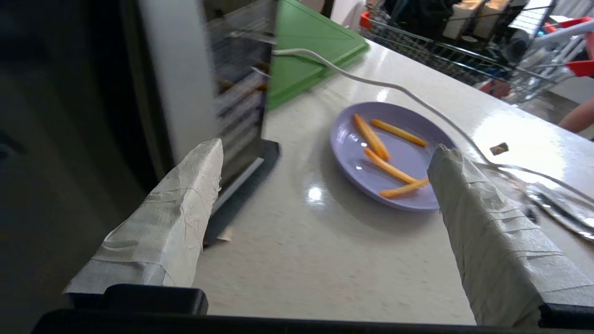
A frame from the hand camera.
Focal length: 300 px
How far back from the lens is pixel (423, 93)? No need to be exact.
around 0.58 meters
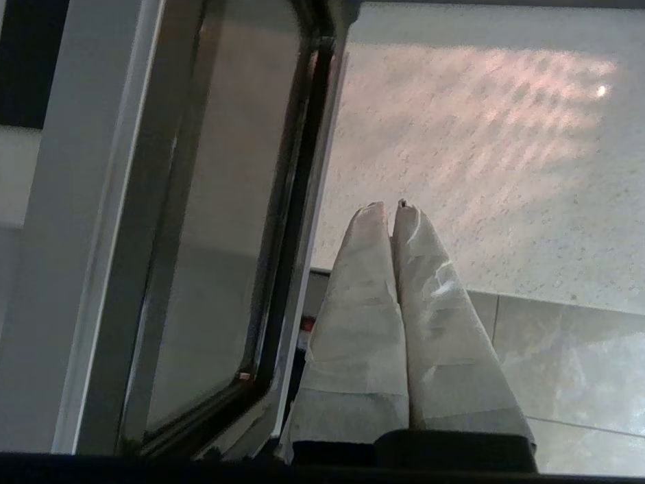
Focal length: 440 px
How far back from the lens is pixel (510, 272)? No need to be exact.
around 0.38 meters
